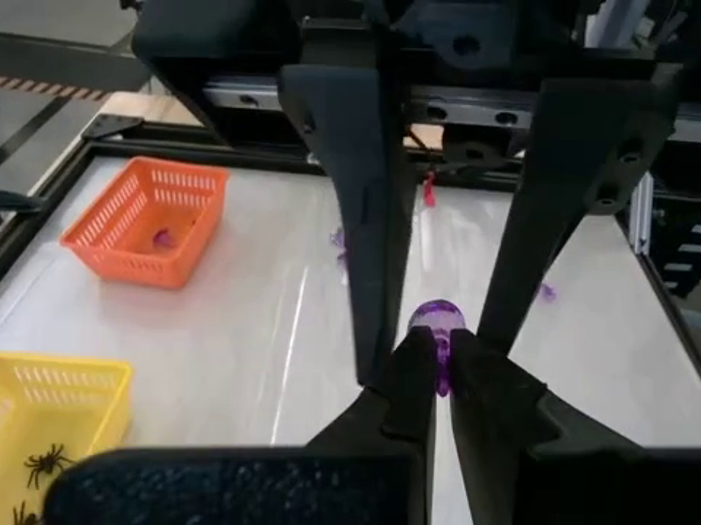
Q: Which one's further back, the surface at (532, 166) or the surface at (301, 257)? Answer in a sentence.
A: Given the surface at (532, 166) and the surface at (301, 257), the farther one from the lens is the surface at (301, 257).
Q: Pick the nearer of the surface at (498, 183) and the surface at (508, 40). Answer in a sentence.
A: Looking at the surface at (498, 183) and the surface at (508, 40), what sits nearer the lens is the surface at (508, 40).
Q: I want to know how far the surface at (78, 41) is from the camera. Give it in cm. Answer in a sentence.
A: Judging by eye, the surface at (78, 41) is 304.8 centimeters from the camera.
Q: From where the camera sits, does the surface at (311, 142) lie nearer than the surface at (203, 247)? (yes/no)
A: Yes
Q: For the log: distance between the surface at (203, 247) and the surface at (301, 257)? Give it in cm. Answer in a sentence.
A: The distance from the surface at (203, 247) to the surface at (301, 257) is 10.8 centimeters.
